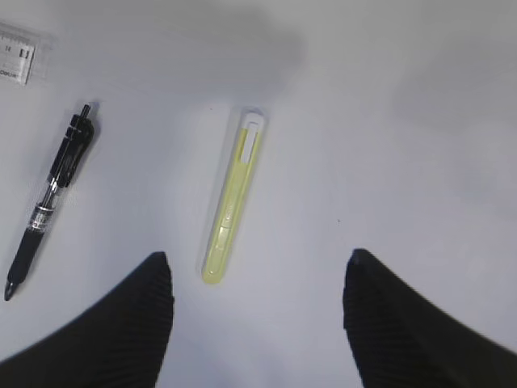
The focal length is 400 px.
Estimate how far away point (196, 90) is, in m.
0.276
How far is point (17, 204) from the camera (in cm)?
27.5
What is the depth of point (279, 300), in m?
0.303
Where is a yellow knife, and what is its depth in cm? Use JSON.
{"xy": [233, 206], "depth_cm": 28.3}
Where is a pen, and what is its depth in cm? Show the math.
Position in the image: (52, 198)
Edge pixels: (10, 297), (91, 107)
Apparent size = √((91 − 10)² + (297 − 107)²) = 207 px
Physical size ≈ 14.3 cm
Distance from the camera = focal length × physical size / apparent size = 400 × 14.3 / 207 = 27.6 cm
